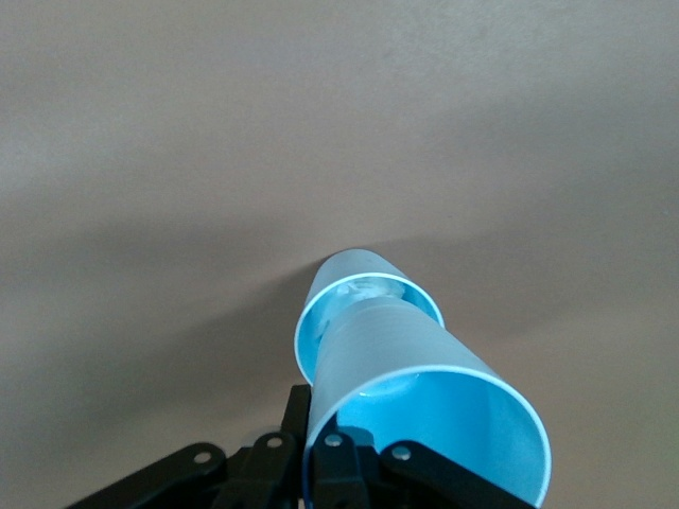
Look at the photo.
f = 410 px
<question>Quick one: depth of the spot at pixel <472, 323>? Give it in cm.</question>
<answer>approximately 29.7 cm</answer>
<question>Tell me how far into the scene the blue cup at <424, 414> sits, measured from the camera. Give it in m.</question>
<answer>approximately 0.189 m</answer>
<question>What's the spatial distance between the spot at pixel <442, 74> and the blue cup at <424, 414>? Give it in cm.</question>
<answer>approximately 19.5 cm</answer>
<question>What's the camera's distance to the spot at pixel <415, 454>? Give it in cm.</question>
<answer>approximately 10.7 cm</answer>
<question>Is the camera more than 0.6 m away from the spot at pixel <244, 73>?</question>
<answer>no</answer>
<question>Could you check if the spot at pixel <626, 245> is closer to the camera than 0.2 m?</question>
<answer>no</answer>
